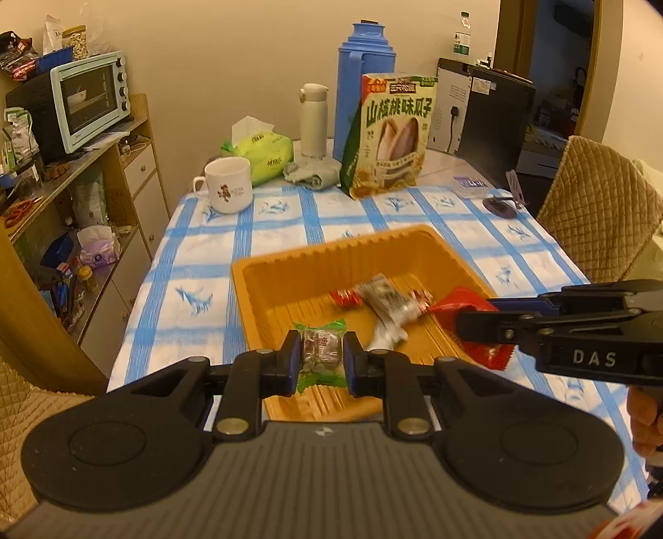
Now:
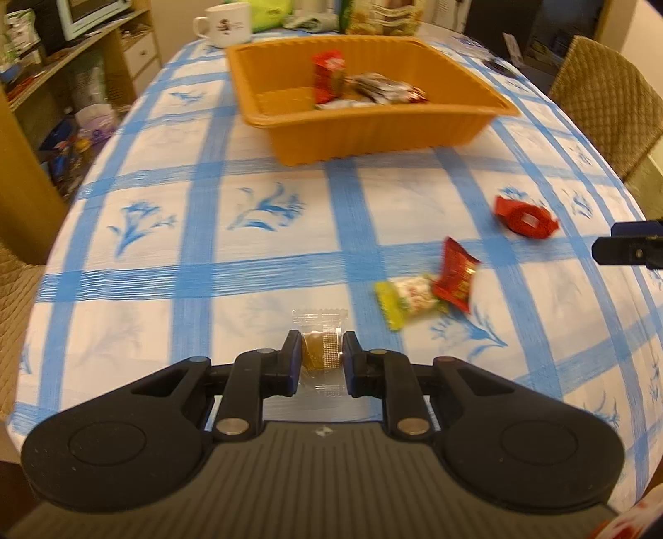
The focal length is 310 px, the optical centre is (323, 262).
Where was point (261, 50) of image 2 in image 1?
[268, 267]
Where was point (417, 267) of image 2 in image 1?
hidden
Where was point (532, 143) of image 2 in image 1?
hidden
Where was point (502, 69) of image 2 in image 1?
[504, 209]
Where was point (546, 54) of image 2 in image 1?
[533, 133]
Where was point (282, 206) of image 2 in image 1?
hidden
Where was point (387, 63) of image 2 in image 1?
[395, 259]
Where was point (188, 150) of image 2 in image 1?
hidden
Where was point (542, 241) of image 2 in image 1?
hidden
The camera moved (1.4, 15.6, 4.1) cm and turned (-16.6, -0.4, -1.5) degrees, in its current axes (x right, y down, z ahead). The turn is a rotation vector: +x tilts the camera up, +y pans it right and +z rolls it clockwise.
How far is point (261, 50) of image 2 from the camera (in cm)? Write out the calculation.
Same point in image 1: (268, 267)
Lens distortion: too large to triangulate
Estimated depth ≈ 30.6 cm
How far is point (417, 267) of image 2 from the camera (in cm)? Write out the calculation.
Same point in image 1: hidden, so can't triangulate
Estimated depth ≈ 21.5 cm
